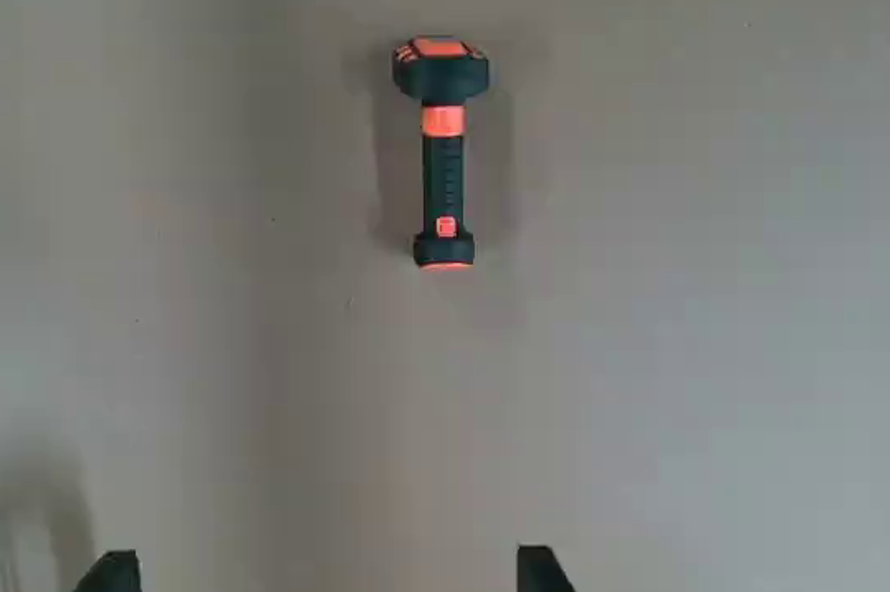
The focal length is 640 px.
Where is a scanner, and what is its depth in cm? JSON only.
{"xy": [442, 149], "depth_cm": 48.9}
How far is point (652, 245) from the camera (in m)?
0.566
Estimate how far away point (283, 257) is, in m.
0.572
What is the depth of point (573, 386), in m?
0.587
